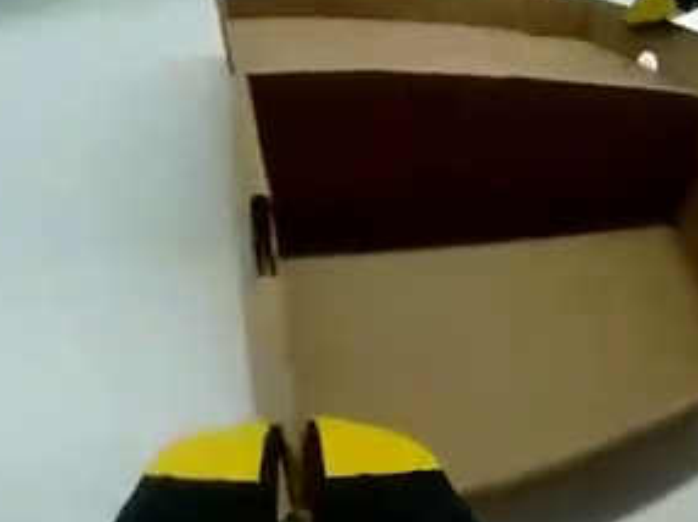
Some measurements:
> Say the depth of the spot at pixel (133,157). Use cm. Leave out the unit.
26.3
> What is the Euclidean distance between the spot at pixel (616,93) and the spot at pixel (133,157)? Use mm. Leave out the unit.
257
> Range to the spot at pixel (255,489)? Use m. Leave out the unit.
0.086
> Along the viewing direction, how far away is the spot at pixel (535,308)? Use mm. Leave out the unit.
235
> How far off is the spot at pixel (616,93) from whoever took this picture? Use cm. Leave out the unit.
22.0
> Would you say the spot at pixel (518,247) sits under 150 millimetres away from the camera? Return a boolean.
False
